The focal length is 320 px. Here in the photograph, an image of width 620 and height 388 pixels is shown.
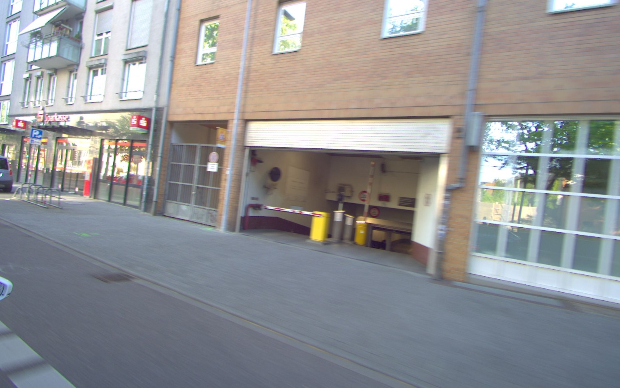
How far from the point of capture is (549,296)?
6811 millimetres

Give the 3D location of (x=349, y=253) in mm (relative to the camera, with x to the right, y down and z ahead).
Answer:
(1175, 1500, 9746)

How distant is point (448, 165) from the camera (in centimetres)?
788

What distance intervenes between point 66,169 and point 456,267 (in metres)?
20.3

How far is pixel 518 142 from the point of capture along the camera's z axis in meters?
7.43

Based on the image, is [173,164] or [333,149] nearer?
[333,149]

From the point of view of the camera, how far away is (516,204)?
740 centimetres

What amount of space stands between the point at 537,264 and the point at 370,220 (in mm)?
16773

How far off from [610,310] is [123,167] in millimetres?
18117

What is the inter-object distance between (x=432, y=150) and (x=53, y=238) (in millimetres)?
9091

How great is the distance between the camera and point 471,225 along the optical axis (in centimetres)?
761

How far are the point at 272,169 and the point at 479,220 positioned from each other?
832 cm

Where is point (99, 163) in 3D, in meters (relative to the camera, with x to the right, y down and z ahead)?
(-10.63, -1.87, 15.97)

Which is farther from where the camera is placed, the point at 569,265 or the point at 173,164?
the point at 173,164

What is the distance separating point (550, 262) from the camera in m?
7.04

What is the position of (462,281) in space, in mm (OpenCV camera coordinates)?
(3592, 1800, 7593)

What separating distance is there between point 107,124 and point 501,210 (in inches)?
681

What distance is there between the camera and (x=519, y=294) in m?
6.95

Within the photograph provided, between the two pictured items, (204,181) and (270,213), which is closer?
(270,213)

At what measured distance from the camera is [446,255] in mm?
7817

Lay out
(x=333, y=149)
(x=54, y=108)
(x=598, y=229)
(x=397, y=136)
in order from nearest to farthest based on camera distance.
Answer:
(x=598, y=229) < (x=397, y=136) < (x=333, y=149) < (x=54, y=108)

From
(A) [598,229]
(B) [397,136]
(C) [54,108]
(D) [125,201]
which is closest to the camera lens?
(A) [598,229]

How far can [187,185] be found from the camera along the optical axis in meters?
14.6
